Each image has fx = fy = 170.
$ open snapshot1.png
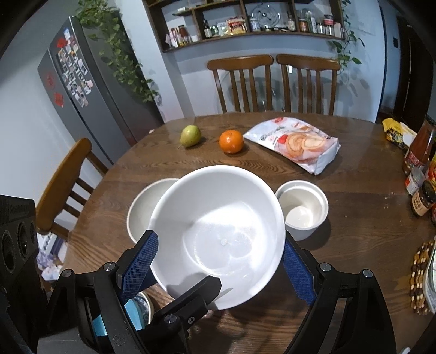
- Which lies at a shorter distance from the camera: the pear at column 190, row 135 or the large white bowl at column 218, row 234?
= large white bowl
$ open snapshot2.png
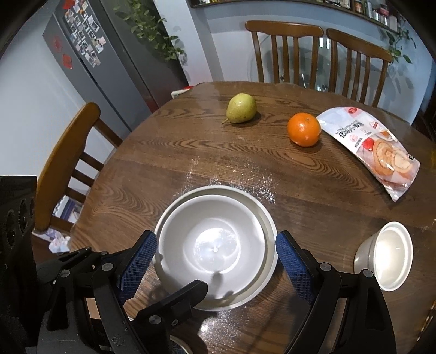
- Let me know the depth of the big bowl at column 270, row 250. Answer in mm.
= 154
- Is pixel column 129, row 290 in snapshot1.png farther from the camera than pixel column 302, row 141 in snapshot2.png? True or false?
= false
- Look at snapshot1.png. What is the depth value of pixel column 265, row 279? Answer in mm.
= 93
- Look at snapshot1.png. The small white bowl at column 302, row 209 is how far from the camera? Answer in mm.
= 261
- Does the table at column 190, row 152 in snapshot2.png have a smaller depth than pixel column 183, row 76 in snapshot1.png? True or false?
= true
